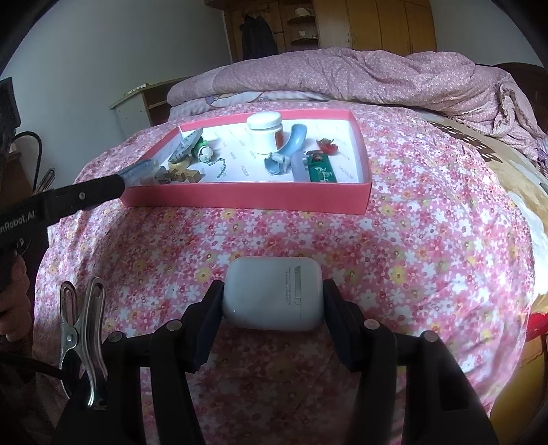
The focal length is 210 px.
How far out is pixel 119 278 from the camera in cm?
14.9

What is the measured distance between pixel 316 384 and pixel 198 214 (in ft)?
0.56

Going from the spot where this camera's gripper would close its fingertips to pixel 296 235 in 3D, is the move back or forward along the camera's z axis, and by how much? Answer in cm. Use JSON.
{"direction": "forward", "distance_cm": 2.7}

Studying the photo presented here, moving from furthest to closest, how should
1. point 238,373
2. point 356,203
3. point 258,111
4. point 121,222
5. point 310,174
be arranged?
point 258,111
point 121,222
point 310,174
point 356,203
point 238,373

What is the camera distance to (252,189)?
0.16 m

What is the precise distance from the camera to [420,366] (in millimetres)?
49

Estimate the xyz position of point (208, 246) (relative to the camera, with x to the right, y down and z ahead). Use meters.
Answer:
(-0.053, 0.013, 0.162)

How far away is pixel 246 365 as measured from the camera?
0.10 metres

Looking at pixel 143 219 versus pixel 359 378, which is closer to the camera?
pixel 359 378

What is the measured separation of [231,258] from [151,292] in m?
0.07

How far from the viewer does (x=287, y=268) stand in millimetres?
108

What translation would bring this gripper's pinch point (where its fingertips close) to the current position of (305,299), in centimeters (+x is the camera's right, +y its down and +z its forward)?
(1.4, -0.3, -3.1)

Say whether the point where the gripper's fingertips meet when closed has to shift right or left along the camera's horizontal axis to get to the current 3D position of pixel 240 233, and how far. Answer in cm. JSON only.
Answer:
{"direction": "left", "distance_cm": 2.8}

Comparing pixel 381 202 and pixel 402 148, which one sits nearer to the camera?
pixel 381 202

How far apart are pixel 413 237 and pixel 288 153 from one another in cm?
15.4

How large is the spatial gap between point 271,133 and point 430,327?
231 mm

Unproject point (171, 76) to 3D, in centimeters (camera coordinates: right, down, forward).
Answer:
(-108.5, -161.9, 157.7)

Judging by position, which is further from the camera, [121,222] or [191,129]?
[191,129]

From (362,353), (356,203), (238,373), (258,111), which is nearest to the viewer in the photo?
(362,353)

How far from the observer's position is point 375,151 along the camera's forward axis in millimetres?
215

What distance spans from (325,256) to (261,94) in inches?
30.72

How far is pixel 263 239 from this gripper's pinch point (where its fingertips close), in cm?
4.4

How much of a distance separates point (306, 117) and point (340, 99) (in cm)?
50.5

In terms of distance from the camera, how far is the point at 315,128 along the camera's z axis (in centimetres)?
27.2

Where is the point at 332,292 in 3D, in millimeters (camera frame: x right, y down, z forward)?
(28, 30, 97)

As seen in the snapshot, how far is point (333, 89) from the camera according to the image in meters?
0.60

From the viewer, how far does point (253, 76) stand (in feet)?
2.13
